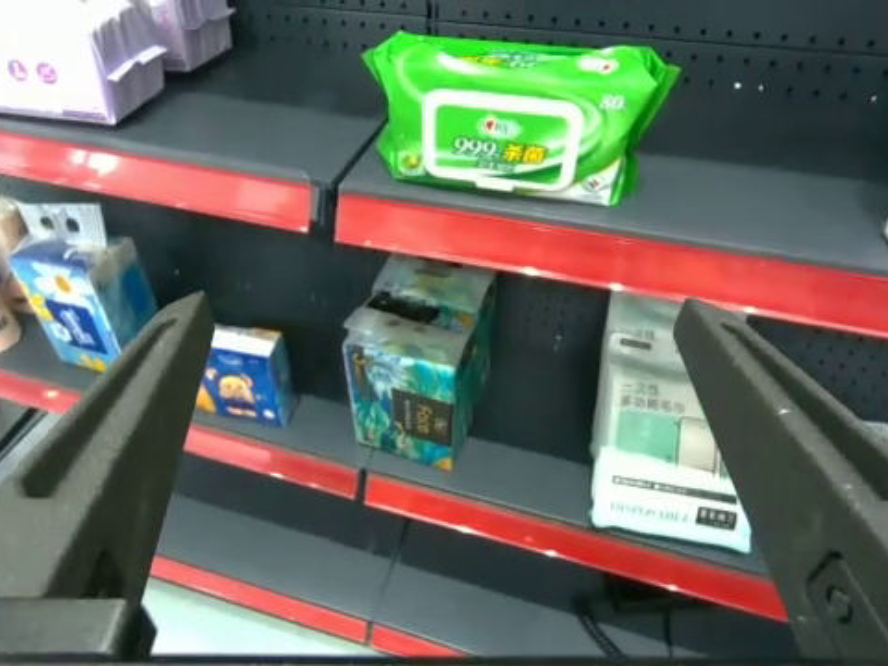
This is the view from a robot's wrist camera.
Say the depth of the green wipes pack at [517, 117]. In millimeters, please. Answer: 430 mm, roughly.
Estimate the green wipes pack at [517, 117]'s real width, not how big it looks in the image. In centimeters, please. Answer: Maybe 10.3 cm.
